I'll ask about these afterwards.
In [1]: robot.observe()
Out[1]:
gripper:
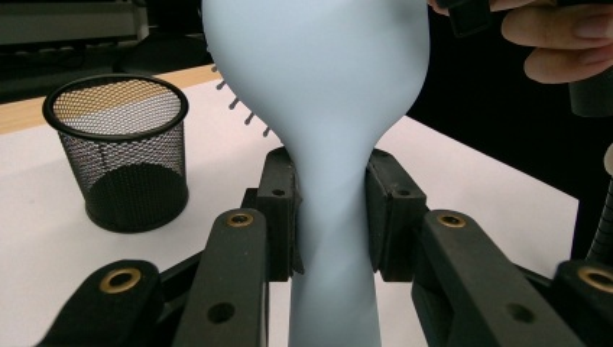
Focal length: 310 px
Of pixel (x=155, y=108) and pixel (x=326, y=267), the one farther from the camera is pixel (x=155, y=108).
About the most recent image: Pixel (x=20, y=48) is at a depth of 1611 millimetres.
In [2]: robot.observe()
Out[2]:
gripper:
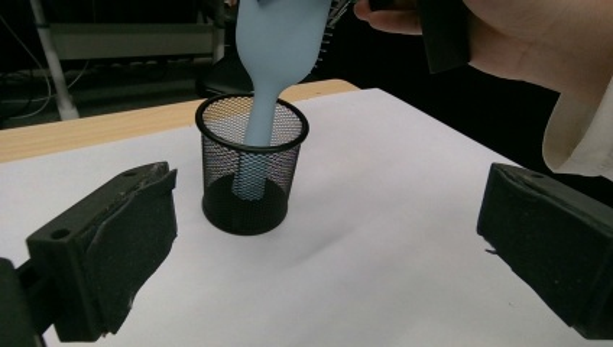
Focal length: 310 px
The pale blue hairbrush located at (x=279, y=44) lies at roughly 221 millimetres from the camera.
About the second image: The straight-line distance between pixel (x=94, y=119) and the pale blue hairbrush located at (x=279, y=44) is 325 millimetres.
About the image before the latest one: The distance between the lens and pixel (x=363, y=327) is 96 millimetres.
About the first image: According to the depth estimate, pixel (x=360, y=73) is 88 millimetres from the camera.
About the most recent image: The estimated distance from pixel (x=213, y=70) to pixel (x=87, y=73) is 1151 millimetres.
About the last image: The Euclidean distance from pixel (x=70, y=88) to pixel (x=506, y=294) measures 1989 millimetres.
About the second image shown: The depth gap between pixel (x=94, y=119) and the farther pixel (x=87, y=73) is 1342 millimetres.
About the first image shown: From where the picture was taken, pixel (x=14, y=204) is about 253 millimetres away.
